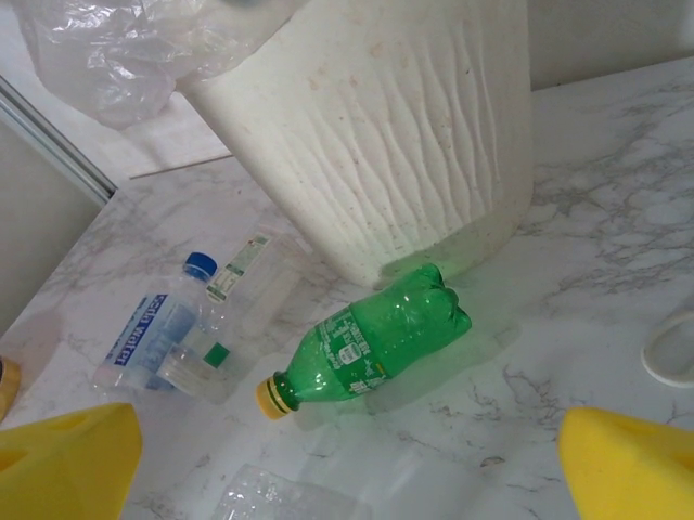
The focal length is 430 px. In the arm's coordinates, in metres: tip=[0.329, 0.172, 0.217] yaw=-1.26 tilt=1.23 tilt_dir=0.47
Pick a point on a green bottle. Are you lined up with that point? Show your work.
Green bottle: pixel (373, 345)
Going straight down, the gripper lands: below the picture
Offset right in the picture ≈ -0.045 m
Offset up in the picture ≈ 0.118 m
Picture right, in the arm's axes = (cos(yaw), sin(yaw)) = (cos(-1.26), sin(-1.26)) = (0.306, -0.952)
Picture up, in the arm's axes = (-sin(yaw), cos(yaw)) = (0.952, 0.306)
Move = offset right × picture right + offset up × picture up = -0.045 × (0.306, -0.952) + 0.118 × (0.952, 0.306) = (0.099, 0.079) m
Target = tip + move = (0.329, 0.172) + (0.099, 0.079) = (0.428, 0.251) m
Distance to move = √(0.099² + 0.079²) = 0.127 m
Lined up (within 0.02 m)? 0.127 ≥ 0.02, so no
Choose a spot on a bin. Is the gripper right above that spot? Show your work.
Bin: pixel (413, 141)
Going straight down, the gripper lands: below the picture
Offset right in the picture ≈ 0.019 m
Offset up in the picture ≈ 0.184 m
Picture right, in the arm's axes = (cos(yaw), sin(yaw)) = (cos(-1.26), sin(-1.26)) = (0.306, -0.952)
Picture up, in the arm's axes = (-sin(yaw), cos(yaw)) = (0.952, 0.306)
Move = offset right × picture right + offset up × picture up = 0.019 × (0.306, -0.952) + 0.184 × (0.952, 0.306) = (0.181, 0.038) m
Target = tip + move = (0.329, 0.172) + (0.181, 0.038) = (0.510, 0.210) m
Distance to move = √(0.181² + 0.038²) = 0.185 m
Lined up (within 0.02 m)? 0.185 ≥ 0.02, so no
